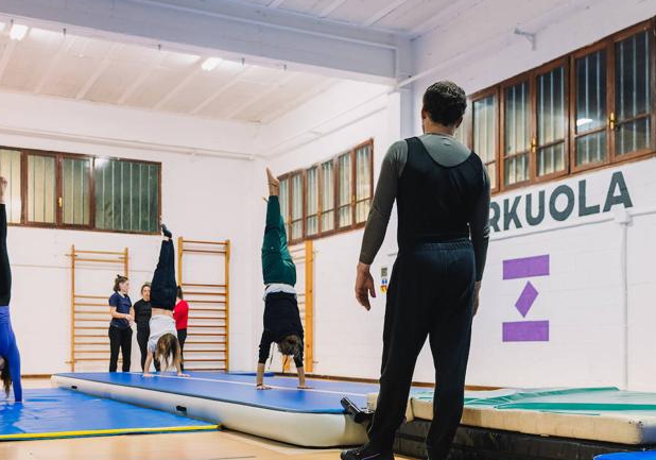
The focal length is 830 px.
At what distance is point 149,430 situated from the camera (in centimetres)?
444

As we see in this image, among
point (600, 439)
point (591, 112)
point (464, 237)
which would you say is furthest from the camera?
point (591, 112)

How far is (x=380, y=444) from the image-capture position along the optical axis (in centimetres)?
322

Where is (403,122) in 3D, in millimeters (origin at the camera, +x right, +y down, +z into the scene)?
(917, -1296, 9982)

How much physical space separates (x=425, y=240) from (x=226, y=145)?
1148cm

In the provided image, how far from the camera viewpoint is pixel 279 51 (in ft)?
30.9

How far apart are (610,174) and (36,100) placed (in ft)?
29.8

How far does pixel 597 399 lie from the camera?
11.4 feet

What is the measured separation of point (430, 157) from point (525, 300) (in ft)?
17.3

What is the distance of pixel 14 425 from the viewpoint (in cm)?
453

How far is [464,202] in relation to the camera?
124 inches

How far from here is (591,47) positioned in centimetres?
750

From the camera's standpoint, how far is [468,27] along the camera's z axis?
30.1ft

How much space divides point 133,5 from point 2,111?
487 cm

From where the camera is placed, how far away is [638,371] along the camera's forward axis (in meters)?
6.74

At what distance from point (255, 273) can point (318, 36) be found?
5.73 m

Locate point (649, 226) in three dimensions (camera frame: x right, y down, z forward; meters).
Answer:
(2.64, -0.03, 6.77)

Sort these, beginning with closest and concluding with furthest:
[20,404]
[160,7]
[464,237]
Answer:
[464,237]
[20,404]
[160,7]

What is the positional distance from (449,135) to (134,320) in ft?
26.7

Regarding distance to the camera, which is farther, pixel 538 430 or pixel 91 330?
pixel 91 330

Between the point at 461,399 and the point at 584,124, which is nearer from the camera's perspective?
the point at 461,399

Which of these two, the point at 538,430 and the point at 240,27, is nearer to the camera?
the point at 538,430

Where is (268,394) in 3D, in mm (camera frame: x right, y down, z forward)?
(-369, 1013, 5120)
